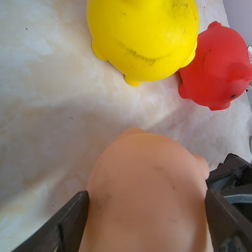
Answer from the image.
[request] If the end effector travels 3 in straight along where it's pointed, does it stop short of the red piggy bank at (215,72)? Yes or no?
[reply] Yes
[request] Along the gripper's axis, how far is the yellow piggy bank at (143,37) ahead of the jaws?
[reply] Approx. 69 mm
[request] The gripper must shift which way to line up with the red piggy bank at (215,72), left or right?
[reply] Right
